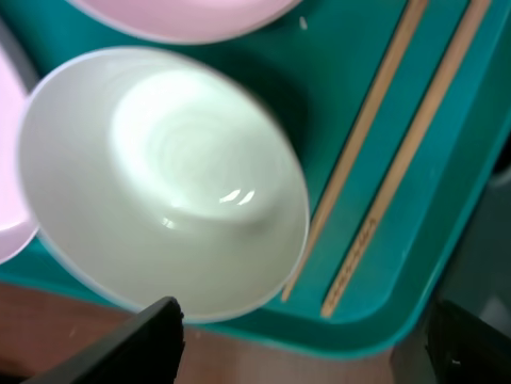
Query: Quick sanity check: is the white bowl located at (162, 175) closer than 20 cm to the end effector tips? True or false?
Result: true
